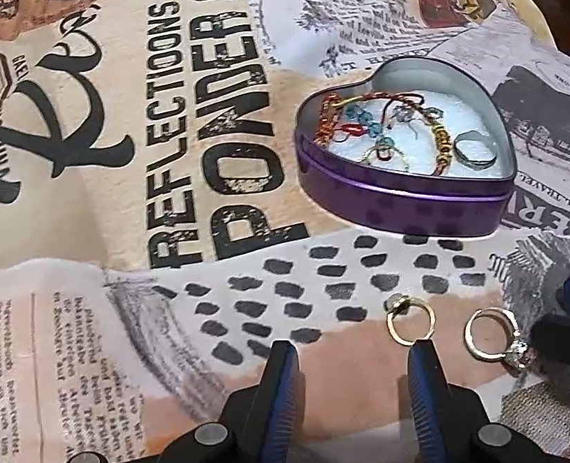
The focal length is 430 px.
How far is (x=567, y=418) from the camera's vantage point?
0.414 ft

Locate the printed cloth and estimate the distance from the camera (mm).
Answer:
(159, 160), 208 mm

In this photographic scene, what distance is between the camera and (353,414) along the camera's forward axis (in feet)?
0.443

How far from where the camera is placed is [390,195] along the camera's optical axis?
0.170 m

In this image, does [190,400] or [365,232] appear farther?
[365,232]

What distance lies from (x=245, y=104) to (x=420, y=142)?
9.3 centimetres

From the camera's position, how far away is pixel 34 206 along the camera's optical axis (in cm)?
18.2

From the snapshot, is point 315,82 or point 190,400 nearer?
point 190,400

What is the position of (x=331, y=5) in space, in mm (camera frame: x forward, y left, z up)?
(291, -29, 170)

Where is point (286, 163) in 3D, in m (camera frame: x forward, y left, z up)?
(0.217, -0.001, 0.035)

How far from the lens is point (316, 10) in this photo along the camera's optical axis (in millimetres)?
280

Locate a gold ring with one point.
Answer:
(411, 320)

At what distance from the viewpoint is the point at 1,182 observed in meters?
0.185

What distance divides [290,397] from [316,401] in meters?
0.037

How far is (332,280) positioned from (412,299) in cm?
3.3

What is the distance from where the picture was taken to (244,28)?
0.874ft

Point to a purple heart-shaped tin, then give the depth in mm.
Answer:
(411, 202), 170 mm

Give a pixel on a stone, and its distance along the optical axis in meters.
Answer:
[498,338], 0.151 meters

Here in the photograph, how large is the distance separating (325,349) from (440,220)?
0.074 m

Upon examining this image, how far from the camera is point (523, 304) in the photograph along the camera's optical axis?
0.156 metres

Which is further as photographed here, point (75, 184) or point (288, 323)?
point (75, 184)
